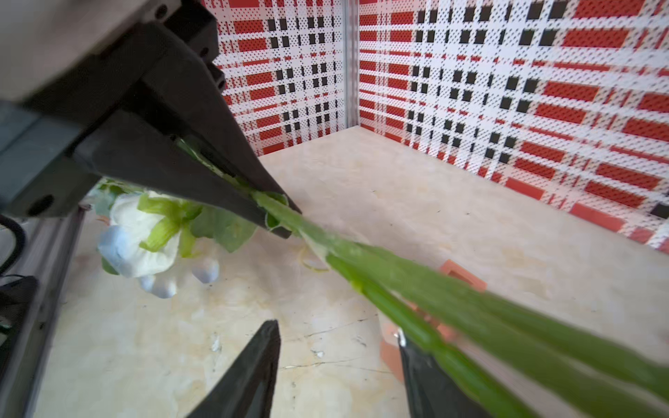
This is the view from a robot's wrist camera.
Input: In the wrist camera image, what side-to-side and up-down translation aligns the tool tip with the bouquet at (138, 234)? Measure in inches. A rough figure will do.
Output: left 5, then up 0
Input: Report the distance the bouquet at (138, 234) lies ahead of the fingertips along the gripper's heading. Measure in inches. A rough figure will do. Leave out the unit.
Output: 2
